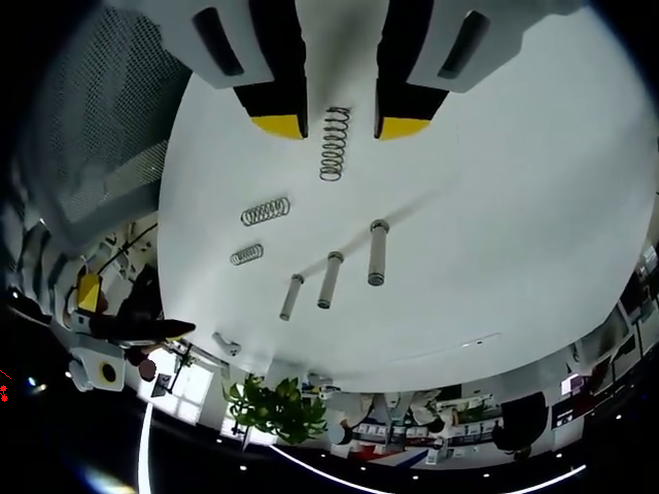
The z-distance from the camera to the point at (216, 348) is 97.1 cm.
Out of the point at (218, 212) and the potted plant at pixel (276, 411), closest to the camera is the point at (218, 212).
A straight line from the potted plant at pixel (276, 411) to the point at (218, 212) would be 67.9 cm long.
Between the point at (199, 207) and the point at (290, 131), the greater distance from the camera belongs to the point at (199, 207).
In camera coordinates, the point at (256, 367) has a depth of 109.6 cm.
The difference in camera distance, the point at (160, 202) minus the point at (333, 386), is -79.8 cm.
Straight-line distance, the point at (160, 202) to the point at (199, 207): 8.3 cm.
